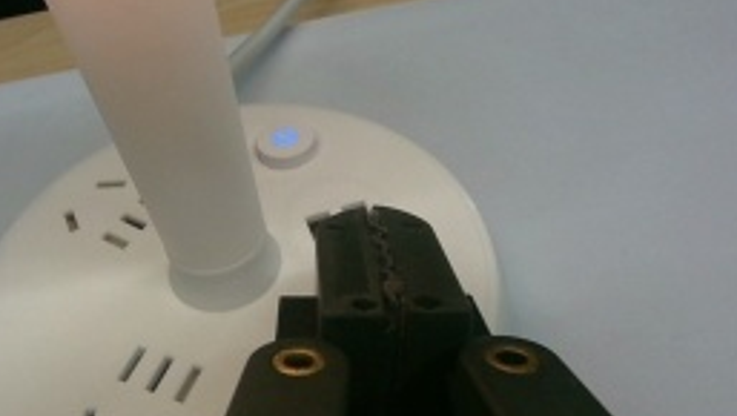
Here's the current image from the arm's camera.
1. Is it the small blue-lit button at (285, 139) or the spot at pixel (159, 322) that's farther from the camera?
the small blue-lit button at (285, 139)
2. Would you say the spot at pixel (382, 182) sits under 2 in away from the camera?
no
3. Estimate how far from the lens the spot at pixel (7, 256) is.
139 mm
